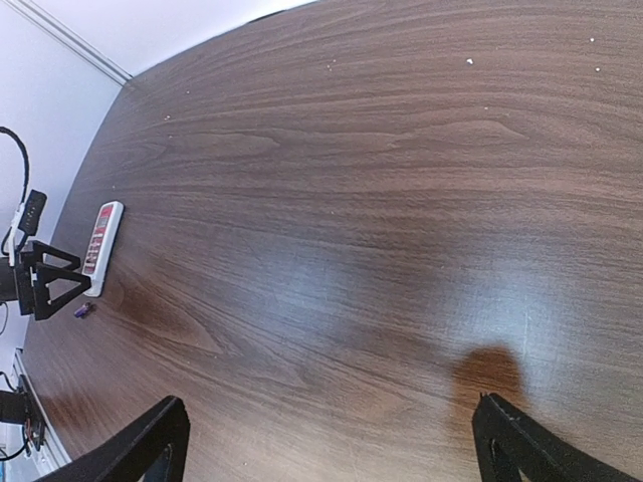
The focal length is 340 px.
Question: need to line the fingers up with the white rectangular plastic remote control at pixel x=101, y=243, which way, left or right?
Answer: left

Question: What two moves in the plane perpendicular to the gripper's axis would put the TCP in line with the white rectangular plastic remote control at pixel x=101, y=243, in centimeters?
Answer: 30.1 to the left / 7.3 down

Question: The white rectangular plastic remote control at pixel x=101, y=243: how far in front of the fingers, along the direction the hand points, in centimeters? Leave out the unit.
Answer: 28.7

